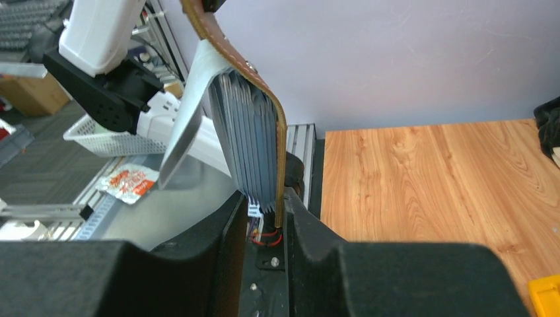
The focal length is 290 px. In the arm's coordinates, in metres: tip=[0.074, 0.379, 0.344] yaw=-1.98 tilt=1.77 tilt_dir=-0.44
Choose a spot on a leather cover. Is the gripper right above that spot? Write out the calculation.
Leather cover: pixel (203, 20)
Where the gripper would land: (266, 194)
Gap right in the image: about -0.011 m
Gap up in the image: about 0.016 m
Image right, in the arm's axes = (cos(yaw), sin(yaw)) = (cos(-1.98), sin(-1.98)) = (-0.398, -0.917)
Image up, in the arm's axes = (-sin(yaw), cos(yaw)) = (0.917, -0.398)
Move = gap right * image right + gap up * image up = -0.011 * (-0.398, -0.917) + 0.016 * (0.917, -0.398) = (0.019, 0.004) m
Target = tip + move = (0.074, 0.379) + (0.019, 0.004) = (0.093, 0.383) m
Length of the move = sqrt(0.019^2 + 0.004^2) = 0.019 m
Lined up (within 0.02 m)? 0.019 < 0.02, so yes
